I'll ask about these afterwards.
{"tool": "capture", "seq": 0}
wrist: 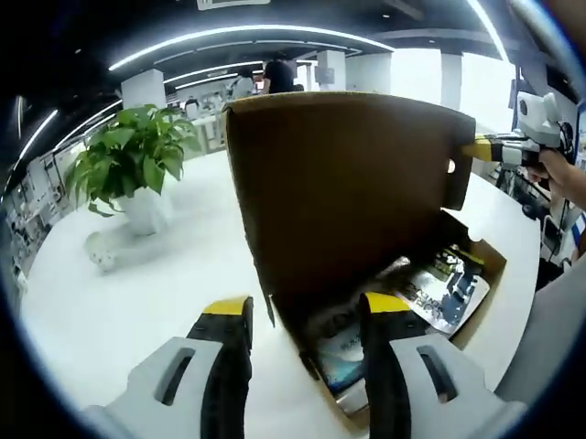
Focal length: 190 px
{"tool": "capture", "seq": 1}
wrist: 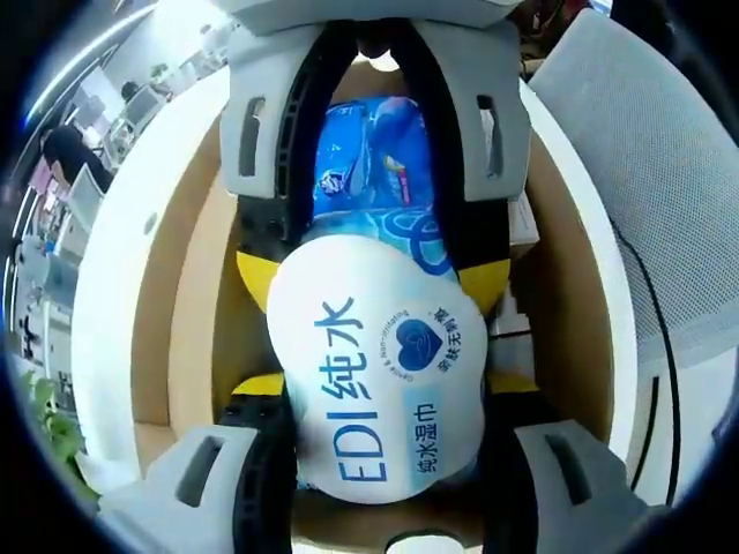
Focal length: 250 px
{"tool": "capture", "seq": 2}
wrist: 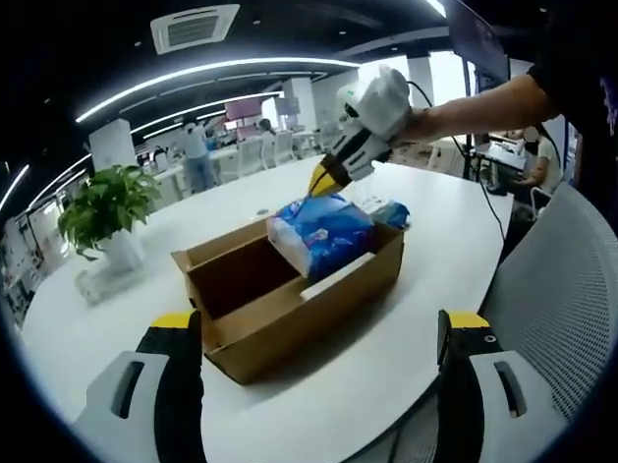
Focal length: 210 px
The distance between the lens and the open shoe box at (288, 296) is 12.7 in.
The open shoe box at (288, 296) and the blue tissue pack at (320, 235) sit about 4.9 in from each other.
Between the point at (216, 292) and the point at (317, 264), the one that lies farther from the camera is the point at (216, 292).
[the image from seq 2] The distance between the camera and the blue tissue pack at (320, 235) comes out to 10.5 in.
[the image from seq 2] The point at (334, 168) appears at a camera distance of 10.8 in.
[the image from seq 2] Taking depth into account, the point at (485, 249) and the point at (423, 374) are 12.0 in apart.
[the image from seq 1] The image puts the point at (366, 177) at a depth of 5.5 in.
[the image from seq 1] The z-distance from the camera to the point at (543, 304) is 4.4 in.
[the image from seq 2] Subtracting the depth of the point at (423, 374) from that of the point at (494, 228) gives 7.5 in.
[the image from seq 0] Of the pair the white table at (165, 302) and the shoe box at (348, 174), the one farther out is the white table.
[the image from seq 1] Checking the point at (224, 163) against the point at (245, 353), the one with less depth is the point at (224, 163).
